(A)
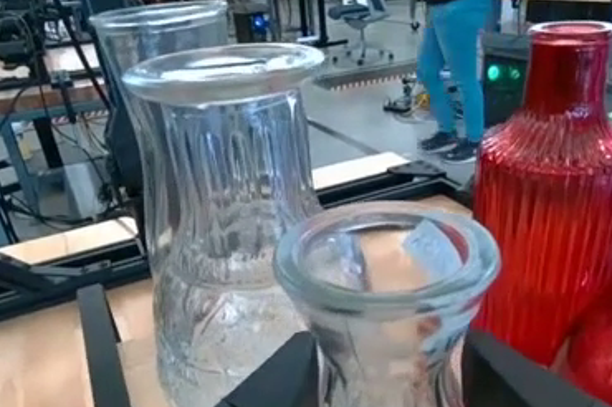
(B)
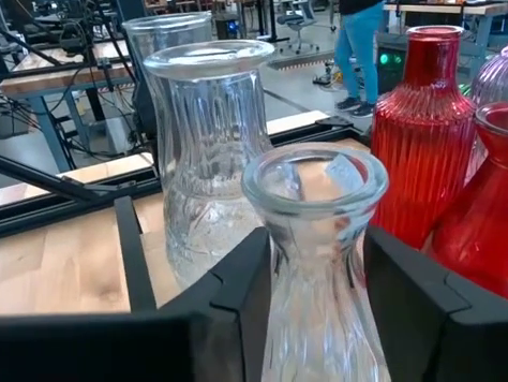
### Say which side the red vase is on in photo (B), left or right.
Right

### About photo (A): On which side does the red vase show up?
Right

